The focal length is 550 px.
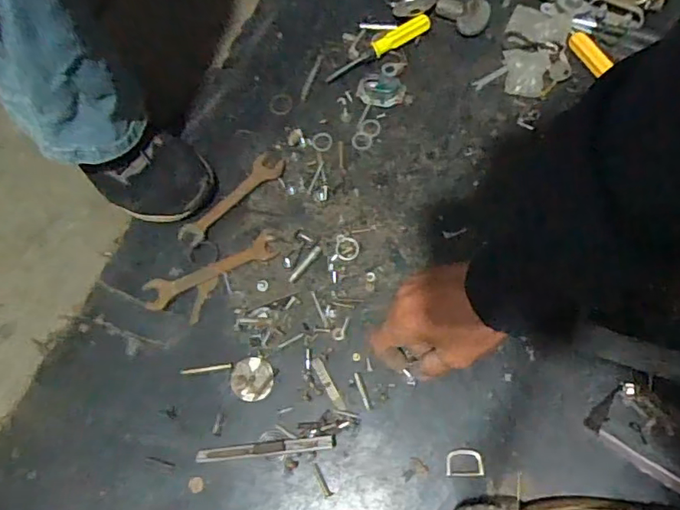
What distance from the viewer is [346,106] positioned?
0.596 metres

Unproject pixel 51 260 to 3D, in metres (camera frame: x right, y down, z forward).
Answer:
(-0.295, 0.006, 0.568)

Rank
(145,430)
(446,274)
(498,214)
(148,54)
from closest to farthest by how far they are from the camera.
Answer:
(446,274) → (145,430) → (498,214) → (148,54)

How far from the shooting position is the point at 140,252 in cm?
54.8

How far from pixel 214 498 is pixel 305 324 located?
16.6cm

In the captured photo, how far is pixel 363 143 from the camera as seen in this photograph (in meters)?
0.582

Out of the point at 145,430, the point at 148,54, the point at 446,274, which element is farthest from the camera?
the point at 148,54

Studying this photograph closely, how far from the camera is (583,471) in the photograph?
45.5 cm

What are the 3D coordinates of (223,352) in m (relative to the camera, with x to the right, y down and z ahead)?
(-0.107, 0.090, 0.510)

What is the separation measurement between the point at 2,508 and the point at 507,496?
422 mm

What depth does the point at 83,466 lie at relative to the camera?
0.485 meters

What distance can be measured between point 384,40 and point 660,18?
28.6cm

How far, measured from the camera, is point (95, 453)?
0.488 meters

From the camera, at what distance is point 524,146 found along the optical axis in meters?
0.562

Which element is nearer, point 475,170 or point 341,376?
point 341,376

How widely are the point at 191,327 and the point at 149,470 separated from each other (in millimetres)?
128

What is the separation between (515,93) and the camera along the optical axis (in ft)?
1.896

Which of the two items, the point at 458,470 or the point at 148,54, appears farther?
the point at 148,54

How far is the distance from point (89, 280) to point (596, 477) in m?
0.496

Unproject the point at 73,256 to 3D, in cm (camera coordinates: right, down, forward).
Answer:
(-27.0, 0.1, 56.4)

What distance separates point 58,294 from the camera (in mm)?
547

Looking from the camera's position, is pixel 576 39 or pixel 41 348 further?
pixel 576 39

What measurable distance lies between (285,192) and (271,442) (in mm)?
241
